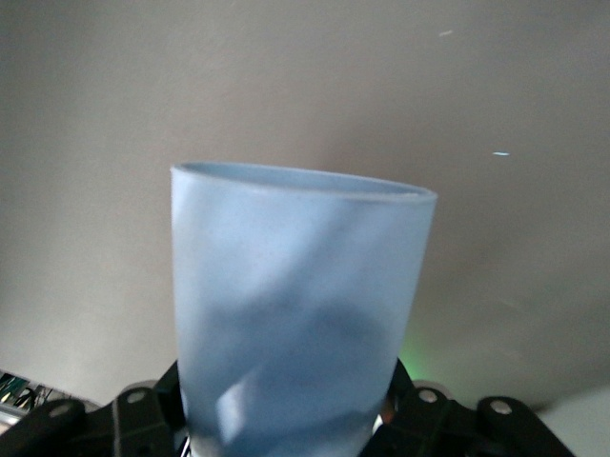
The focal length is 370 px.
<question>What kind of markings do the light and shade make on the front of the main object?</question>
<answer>Soft, blurry shadows with a bright patch</answer>
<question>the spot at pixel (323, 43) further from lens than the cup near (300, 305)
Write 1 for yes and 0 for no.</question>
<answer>1</answer>
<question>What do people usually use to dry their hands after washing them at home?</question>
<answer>A towel</answer>
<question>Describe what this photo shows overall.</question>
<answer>A pale blue cup stands upright in the middle of the view, between the black jaws of a gripper. Behind it is a plain greyish surface with a faint green glow near the lower right. A bit of clutter shows at the lower left edge.</answer>
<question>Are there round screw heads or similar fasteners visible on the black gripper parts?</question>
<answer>Yes, there are round fasteners on the black parts.</answer>
